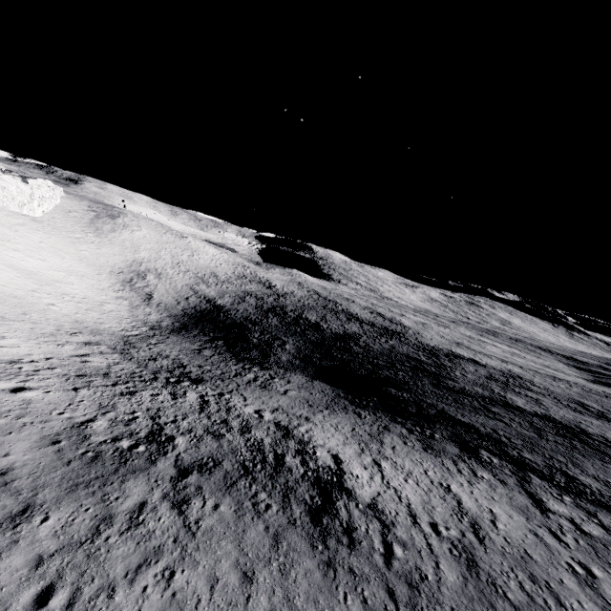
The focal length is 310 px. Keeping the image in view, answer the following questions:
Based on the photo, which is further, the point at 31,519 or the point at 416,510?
the point at 416,510

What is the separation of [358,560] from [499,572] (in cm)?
606

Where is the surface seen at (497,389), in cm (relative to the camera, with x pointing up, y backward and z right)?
(-1260, -4606, 2900)

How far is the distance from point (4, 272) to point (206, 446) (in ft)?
148

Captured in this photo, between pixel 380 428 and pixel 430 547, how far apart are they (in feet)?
45.6

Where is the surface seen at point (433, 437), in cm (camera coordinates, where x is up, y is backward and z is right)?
(-1135, -2623, 1103)

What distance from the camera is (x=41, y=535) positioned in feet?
30.2

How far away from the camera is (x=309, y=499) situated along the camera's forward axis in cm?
1430

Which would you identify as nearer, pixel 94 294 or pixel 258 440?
pixel 258 440

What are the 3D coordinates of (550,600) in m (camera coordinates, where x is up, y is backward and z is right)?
(-10.97, -11.34, 9.09)

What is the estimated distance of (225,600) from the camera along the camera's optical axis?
28.4 feet

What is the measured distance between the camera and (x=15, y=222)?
5806 cm

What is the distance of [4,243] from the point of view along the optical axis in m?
48.6

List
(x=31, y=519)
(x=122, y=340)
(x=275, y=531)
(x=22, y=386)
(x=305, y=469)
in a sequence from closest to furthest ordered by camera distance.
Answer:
(x=31, y=519) → (x=275, y=531) → (x=305, y=469) → (x=22, y=386) → (x=122, y=340)

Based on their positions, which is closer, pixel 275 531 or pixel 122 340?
pixel 275 531

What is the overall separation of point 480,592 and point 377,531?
3906 millimetres

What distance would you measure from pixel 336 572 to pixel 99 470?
10262mm

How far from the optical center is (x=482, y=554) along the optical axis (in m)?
13.1

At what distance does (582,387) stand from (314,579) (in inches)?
3080

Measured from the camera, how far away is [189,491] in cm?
1298

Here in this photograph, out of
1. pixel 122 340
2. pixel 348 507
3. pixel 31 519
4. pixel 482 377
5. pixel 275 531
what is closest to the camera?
pixel 31 519

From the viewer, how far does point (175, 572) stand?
30.0ft

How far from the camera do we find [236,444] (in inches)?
721
